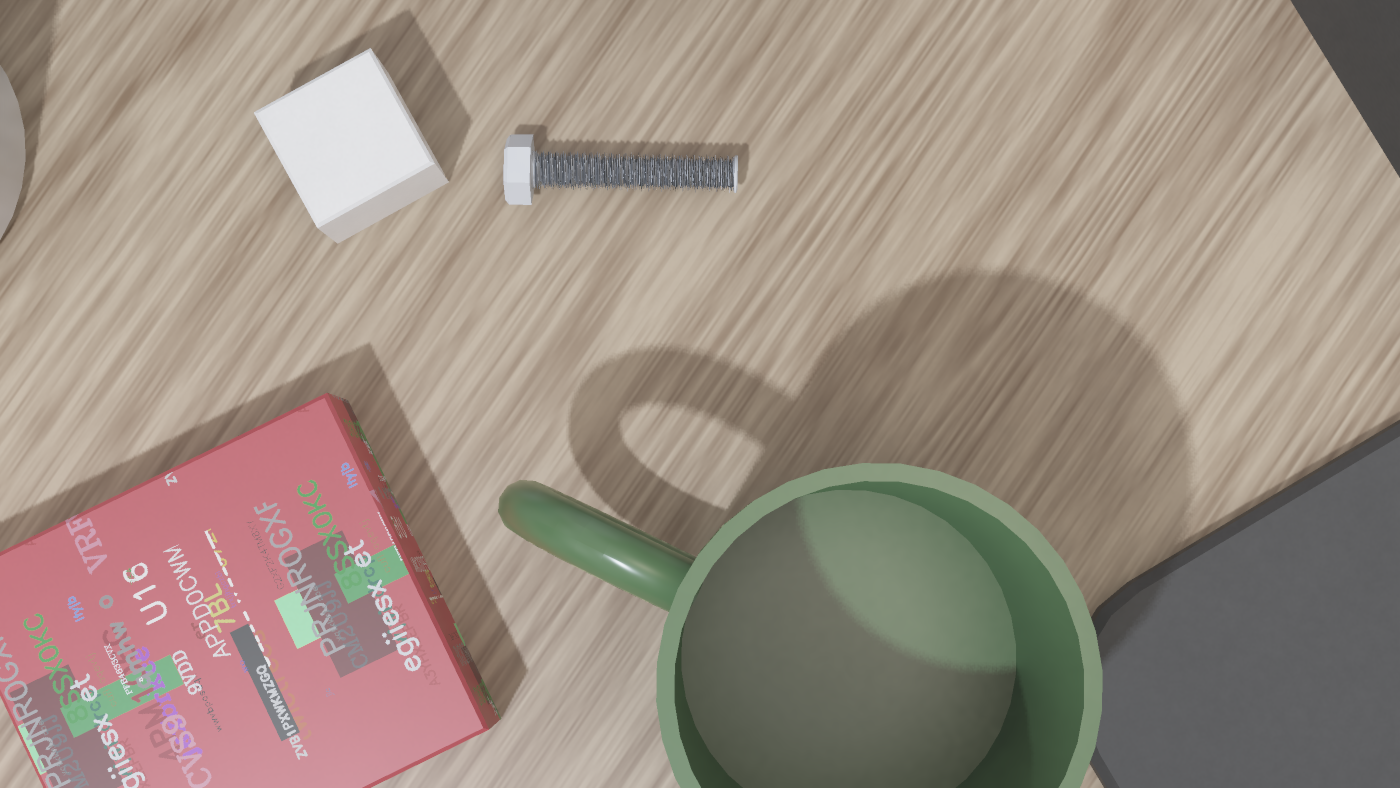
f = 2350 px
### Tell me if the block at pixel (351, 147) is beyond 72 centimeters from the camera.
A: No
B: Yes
A

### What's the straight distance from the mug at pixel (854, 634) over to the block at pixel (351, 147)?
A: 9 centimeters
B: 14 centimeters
B

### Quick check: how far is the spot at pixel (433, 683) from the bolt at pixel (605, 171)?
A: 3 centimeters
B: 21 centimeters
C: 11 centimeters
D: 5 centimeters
C

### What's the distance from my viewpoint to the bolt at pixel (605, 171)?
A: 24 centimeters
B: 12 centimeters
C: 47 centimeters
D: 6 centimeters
C

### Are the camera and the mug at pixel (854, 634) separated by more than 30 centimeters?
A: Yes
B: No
A

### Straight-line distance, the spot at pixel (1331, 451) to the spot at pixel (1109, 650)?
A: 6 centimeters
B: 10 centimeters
A

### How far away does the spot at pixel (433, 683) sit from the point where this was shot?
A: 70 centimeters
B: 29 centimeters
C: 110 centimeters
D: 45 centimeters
D

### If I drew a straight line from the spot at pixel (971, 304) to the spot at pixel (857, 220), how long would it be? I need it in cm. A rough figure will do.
3 centimeters

